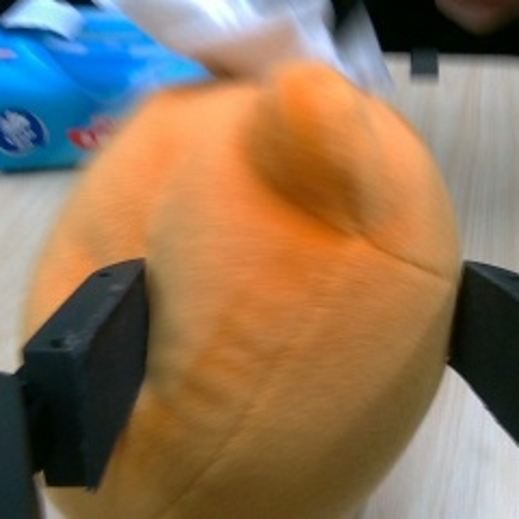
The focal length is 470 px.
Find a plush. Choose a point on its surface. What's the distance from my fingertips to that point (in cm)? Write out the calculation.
Where the fingertips would meet: at (301, 290), depth ≈ 11.4 cm
Plush: at (262, 184), depth ≈ 9.6 cm
Ahead = object depth − fingertip depth = 9.6 − 11.4 = -1.8 cm
Right of the fingertips ≈ -0.9 cm
Down from the fingertips ≈ -2.3 cm
Total distance = √(ahead² + right² + down²) = √((-1.8)² + (-0.9)² + (-2.3)²) = 3.1 cm
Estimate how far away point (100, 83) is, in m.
0.270
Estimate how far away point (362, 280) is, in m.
0.079
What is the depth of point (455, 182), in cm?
26.4
